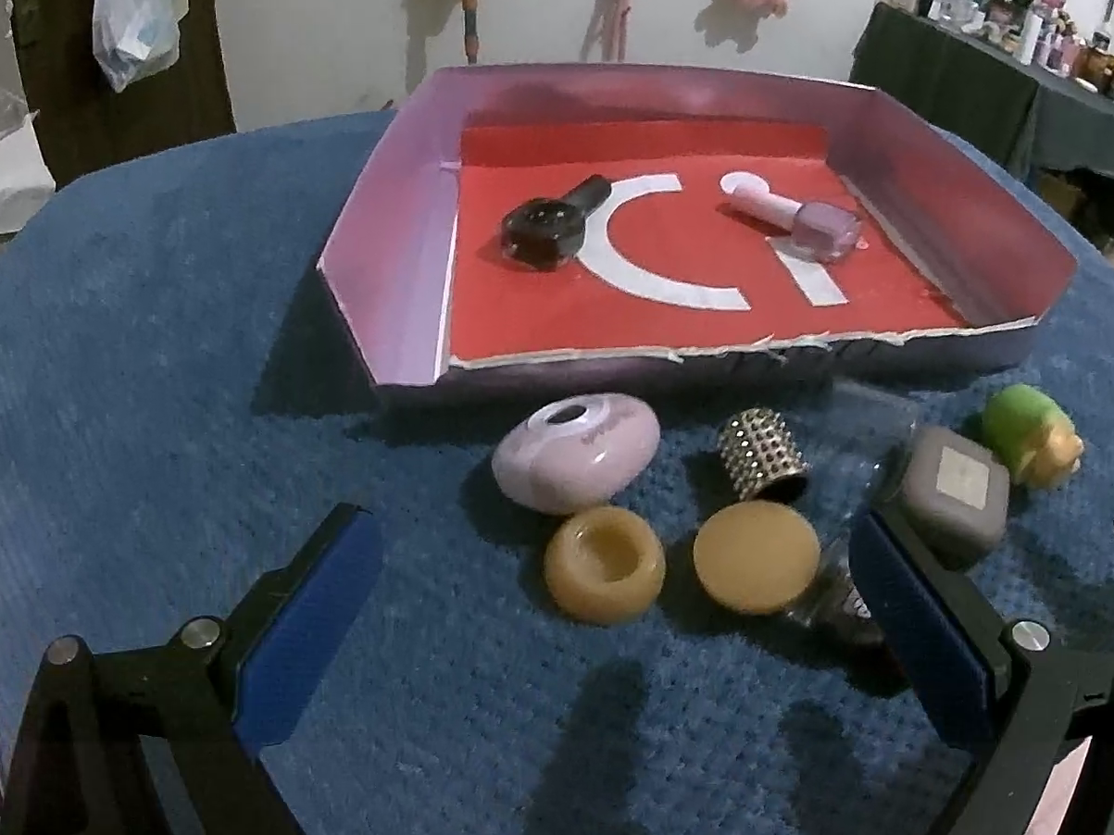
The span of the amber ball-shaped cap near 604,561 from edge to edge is 3.4cm.
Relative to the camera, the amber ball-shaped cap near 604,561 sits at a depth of 15.5cm.
